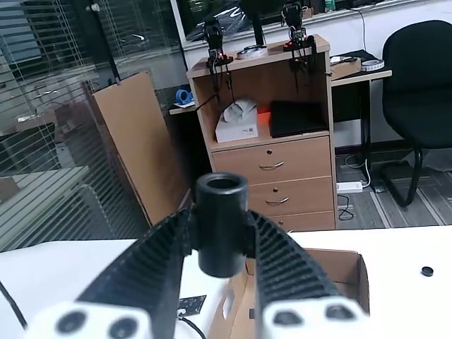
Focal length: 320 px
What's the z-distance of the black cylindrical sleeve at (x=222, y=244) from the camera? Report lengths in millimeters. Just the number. 133
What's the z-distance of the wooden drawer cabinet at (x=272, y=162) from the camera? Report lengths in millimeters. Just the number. 1587
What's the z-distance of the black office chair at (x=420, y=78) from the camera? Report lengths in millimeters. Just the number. 2245
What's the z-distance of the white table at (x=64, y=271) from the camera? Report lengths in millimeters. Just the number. 695
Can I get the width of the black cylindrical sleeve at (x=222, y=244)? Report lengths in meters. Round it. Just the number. 0.02
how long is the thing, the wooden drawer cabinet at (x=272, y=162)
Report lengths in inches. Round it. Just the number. 22
